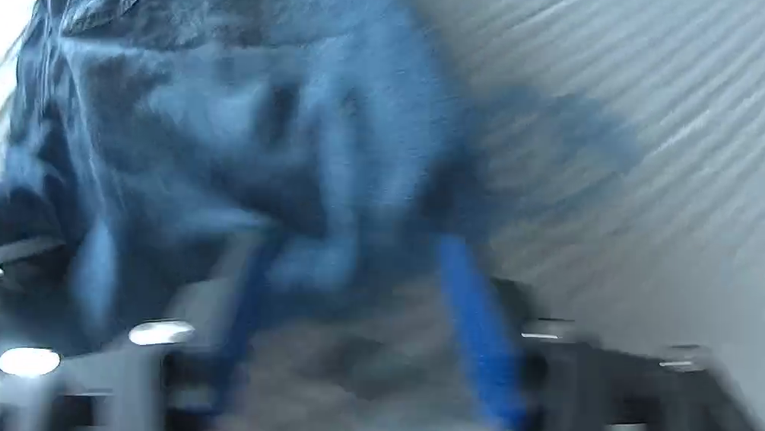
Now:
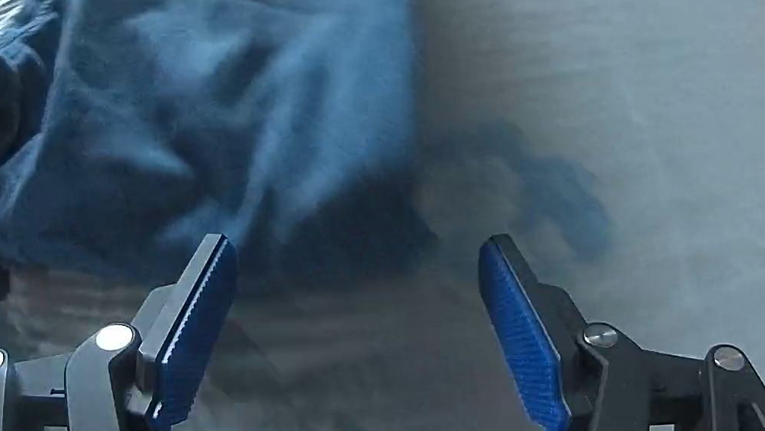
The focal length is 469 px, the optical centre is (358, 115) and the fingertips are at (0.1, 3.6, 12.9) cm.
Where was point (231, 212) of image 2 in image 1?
[322, 240]
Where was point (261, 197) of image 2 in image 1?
[352, 216]
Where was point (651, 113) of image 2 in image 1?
[632, 30]
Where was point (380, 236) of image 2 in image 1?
[469, 213]
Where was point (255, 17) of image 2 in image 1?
[264, 62]
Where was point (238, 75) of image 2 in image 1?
[277, 119]
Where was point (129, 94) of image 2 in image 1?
[176, 170]
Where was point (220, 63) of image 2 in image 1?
[254, 113]
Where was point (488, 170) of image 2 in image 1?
[521, 125]
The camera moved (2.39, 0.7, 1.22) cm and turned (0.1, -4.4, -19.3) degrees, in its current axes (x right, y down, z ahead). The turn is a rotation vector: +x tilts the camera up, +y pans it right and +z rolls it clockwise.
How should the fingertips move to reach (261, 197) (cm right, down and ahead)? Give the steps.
Match in image 1: (352, 216)
Lens distortion: small
With the camera's turn undone = (352, 216) rotated by (-0.1, 4.4, 19.3) degrees = (354, 215)
Shift in x = 354 − 261 = 93 px
Pixels from centre = 354 − 358 = -4 px
Depth = (focal length × move right − pixels from centre × move ahead) ÷ shift = (469 × 2.39 − (-4) × 1.22) ÷ 93 = (1120.91 − (-4.88)) ÷ 93 = 1125.79 ÷ 93 = 12.1 cm
Right of the camera = (x − centre x) × depth ÷ focal length = (261 − 358) × 12.1 ÷ 469 = -2.5 cm
Down from the camera = (y − centre y) × depth ÷ focal length = (197 − 115) × 12.1 ÷ 469 = 2.1 cm
Offset = (right, down, depth) − fingertips = (-2.5, 2.1, 12.1) − (0.1, 3.6, 12.9) = (-2.6, -1.5, -0.8) cm
Between the fingers? maybe
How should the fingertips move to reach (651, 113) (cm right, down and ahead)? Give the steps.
Match in image 1: (632, 30)
Lens distortion: too large to triangulate
Estimated depth ≈ 14.0 cm
Right of the camera ≈ 10.1 cm
Down from the camera ≈ -0.1 cm
Offset = (right, down, depth) − fingertips = (10.1, -0.1, 14.0) − (0.1, 3.6, 12.9) = (10.0, -3.7, 1.1) cm
Between the fingers? no
